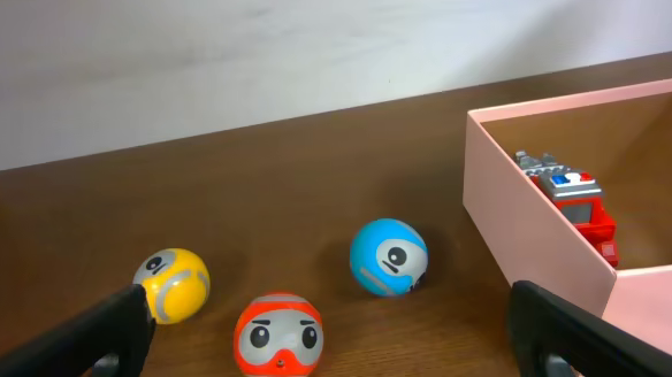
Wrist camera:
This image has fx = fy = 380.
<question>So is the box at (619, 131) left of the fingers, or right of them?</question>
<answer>Pretty sure it's right.</answer>
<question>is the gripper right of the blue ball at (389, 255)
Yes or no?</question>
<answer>no</answer>
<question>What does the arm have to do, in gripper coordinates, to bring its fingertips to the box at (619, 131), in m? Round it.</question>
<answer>The fingertips will meet the box at (619, 131) after a gripper-frame move of 0.26 meters to the right, 0.04 meters down and 0.24 meters forward.</answer>
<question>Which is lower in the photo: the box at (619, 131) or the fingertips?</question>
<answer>In the photo, the fingertips appear lower than the box at (619, 131).</answer>
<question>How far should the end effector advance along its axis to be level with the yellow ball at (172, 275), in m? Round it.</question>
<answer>About 0.14 meters, forward only.</answer>
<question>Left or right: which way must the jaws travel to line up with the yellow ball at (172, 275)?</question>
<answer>From what I can see, left.</answer>
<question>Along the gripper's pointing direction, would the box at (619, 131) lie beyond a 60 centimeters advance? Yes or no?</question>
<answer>no</answer>
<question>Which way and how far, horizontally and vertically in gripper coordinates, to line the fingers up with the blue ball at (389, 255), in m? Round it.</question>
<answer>In gripper coordinates, pointing the fingers straight at the blue ball at (389, 255) calls for a shift of 0.04 meters to the right and 0.10 meters down.</answer>
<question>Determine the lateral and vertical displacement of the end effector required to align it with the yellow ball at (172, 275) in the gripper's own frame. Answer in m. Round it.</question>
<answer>Shift 0.12 meters to the left and 0.12 meters down.</answer>
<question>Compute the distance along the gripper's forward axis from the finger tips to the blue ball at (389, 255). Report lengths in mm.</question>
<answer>Estimated 139 millimeters.</answer>
